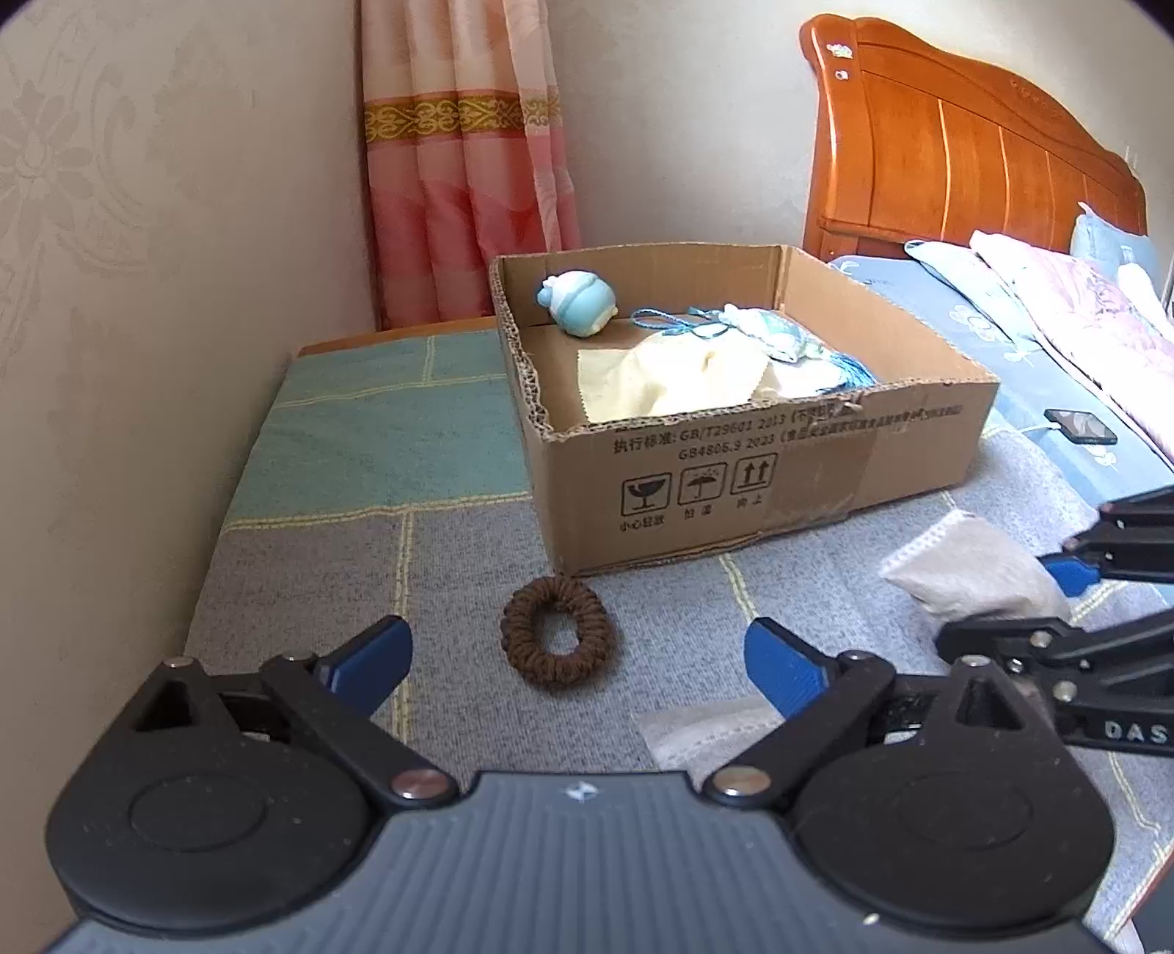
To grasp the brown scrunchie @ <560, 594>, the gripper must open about 4.1 centimeters.
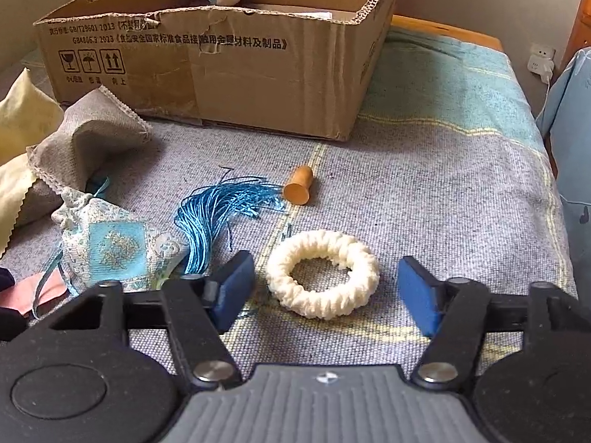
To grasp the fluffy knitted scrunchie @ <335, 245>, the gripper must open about 4.5 centimeters.
